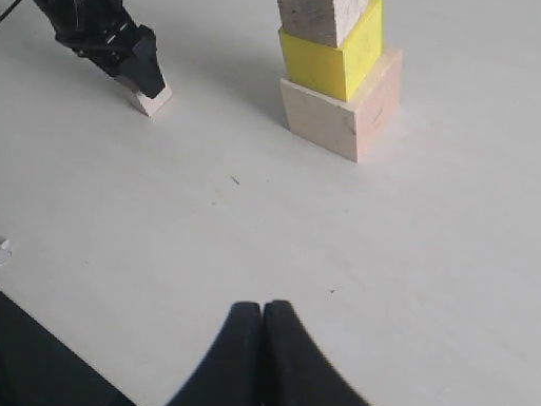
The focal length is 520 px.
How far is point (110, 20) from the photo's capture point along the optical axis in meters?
0.471

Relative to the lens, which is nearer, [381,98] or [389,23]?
[381,98]

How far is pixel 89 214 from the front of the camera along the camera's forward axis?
0.532 m

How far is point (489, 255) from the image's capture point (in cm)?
43.7

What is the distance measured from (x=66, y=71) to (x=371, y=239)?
43.3 centimetres

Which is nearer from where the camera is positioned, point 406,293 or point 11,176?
point 406,293

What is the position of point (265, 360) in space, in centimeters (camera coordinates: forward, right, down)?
(10.0, -0.1, 3.0)

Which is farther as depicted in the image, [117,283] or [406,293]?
[117,283]

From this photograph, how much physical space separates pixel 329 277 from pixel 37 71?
461mm

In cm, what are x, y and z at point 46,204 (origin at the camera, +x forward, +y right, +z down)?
(54.9, -23.8, 0.1)

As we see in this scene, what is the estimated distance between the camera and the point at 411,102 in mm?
524

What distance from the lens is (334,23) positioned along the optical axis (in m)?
0.371

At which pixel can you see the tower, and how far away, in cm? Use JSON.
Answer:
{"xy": [341, 63], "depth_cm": 40.4}

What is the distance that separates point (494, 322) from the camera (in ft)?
1.351

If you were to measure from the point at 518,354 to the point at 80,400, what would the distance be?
357 mm

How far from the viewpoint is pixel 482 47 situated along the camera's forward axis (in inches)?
21.23

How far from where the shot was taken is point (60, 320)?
0.481 m

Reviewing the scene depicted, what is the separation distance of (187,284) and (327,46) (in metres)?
0.241
